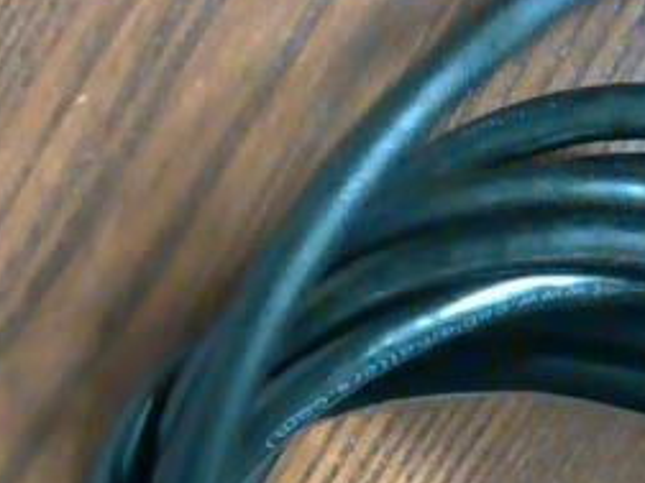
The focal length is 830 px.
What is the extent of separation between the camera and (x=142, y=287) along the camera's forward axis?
0.110 meters

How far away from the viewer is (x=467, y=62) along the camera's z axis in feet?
0.354

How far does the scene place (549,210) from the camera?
9.9cm

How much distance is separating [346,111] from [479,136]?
1.8 cm

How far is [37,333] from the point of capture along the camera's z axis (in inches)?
4.31

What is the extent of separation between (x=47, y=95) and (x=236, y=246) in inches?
1.32

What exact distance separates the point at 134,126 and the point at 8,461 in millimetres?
50

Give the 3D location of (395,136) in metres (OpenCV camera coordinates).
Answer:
(0.008, -0.012, 0.102)

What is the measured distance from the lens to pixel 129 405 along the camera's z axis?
0.351 ft

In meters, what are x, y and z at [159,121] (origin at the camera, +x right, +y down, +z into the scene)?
(-0.022, -0.016, 0.111)

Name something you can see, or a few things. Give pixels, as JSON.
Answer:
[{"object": "glossy black strands", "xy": [549, 264]}]

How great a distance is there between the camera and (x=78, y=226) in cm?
11.0

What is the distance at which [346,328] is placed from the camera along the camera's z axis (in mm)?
98

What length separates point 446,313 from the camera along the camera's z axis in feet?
0.317
